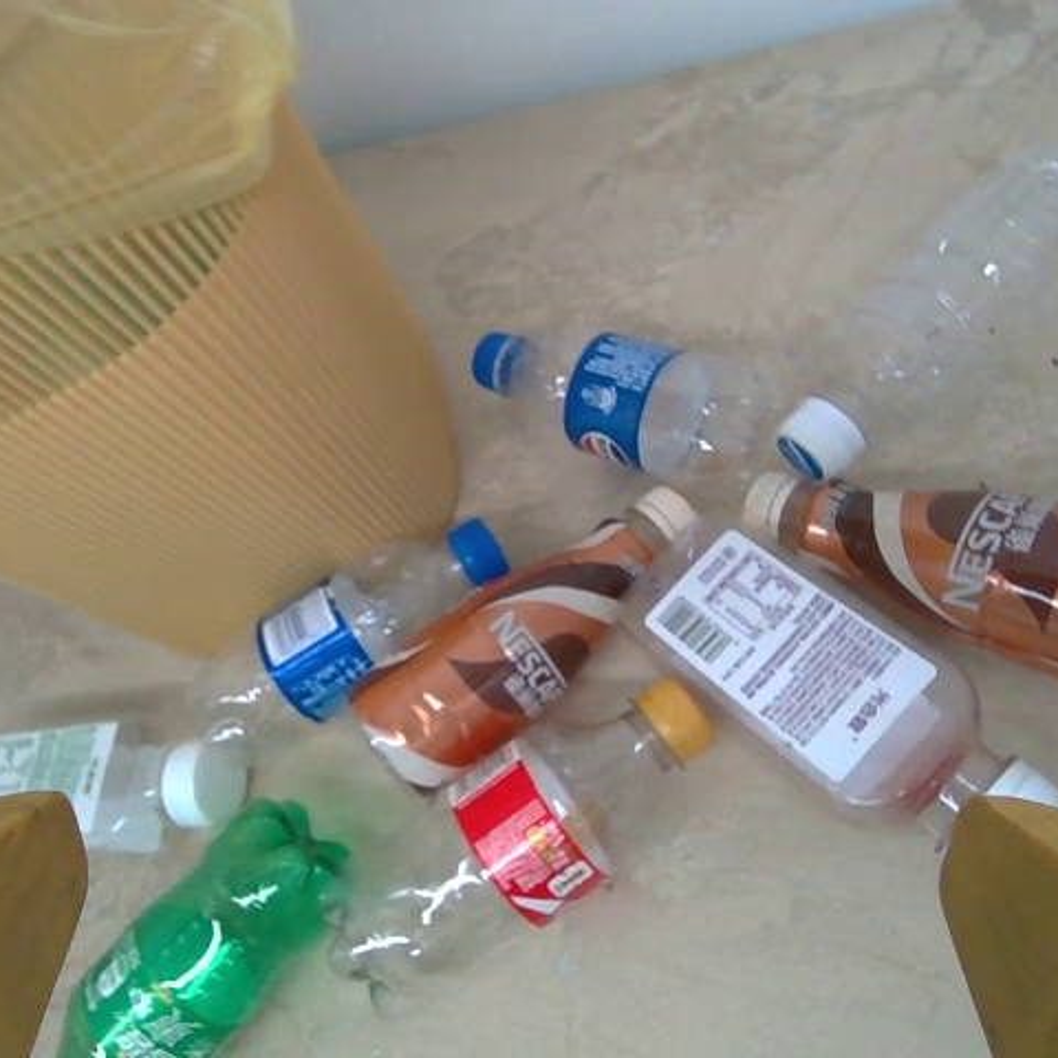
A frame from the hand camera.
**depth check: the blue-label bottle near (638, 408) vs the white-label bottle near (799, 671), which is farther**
The blue-label bottle

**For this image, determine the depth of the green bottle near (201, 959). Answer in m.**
Approx. 0.326 metres

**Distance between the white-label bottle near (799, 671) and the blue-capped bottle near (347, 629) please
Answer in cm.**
Approx. 18.6 centimetres

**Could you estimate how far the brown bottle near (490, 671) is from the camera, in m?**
Approx. 0.339 metres

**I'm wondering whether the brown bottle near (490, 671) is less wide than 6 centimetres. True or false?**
True

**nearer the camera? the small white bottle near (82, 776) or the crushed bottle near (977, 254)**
The crushed bottle

